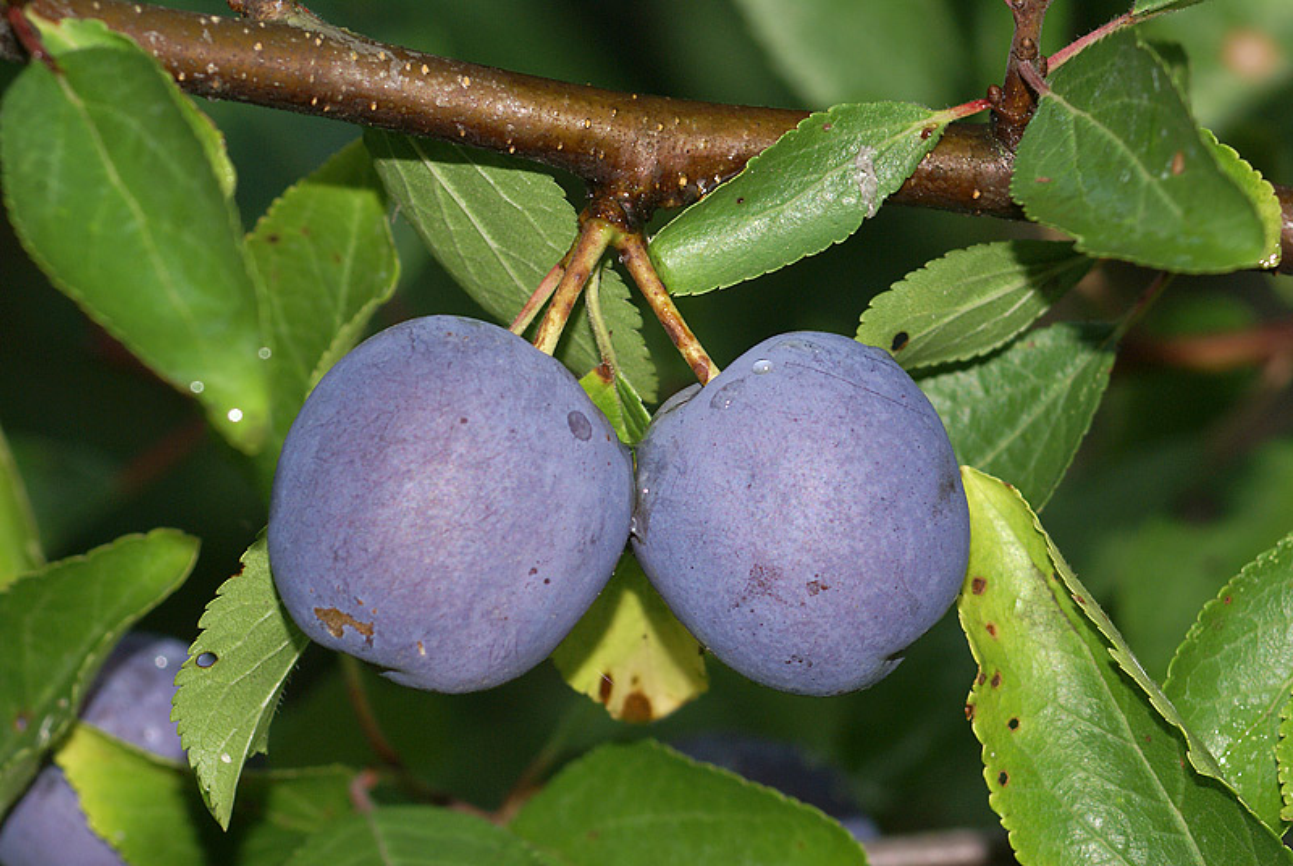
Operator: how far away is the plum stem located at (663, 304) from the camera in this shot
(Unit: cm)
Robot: 14
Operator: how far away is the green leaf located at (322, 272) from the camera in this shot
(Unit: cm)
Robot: 17
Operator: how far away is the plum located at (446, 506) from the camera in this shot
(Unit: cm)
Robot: 12
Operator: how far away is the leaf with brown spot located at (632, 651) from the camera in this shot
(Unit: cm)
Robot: 15
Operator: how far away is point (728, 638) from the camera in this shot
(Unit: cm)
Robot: 13
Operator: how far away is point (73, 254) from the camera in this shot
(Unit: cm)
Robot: 12
